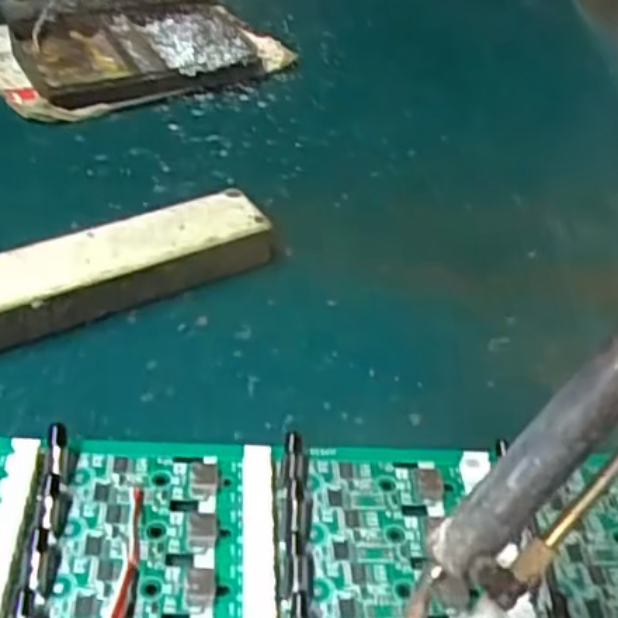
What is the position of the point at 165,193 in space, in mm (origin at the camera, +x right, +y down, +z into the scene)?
(-60, -48, 332)

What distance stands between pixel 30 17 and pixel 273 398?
9.76 inches

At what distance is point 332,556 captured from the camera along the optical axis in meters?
0.211

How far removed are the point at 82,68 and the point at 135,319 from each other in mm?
169

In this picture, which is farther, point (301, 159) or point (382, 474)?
point (301, 159)

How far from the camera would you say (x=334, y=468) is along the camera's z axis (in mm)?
231

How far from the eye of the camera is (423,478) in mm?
231

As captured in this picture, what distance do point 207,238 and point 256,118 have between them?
123 mm

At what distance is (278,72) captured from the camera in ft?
1.363

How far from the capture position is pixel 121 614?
192mm

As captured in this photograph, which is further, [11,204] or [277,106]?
[277,106]

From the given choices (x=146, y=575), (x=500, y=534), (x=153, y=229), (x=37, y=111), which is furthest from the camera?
(x=37, y=111)

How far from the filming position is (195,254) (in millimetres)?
276

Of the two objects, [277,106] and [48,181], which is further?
[277,106]

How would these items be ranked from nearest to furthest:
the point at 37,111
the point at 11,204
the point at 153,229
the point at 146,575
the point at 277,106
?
1. the point at 146,575
2. the point at 153,229
3. the point at 11,204
4. the point at 37,111
5. the point at 277,106

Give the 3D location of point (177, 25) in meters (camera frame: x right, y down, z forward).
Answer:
(-0.070, -0.150, 0.419)

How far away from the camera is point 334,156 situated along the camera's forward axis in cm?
36.5

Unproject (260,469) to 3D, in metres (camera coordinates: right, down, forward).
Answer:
(-0.013, 0.044, 0.222)

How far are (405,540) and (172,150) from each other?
21.0 centimetres

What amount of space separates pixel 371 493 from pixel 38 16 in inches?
11.59

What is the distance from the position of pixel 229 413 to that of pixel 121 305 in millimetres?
55

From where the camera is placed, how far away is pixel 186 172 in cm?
34.5

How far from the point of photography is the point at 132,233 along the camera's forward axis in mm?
279
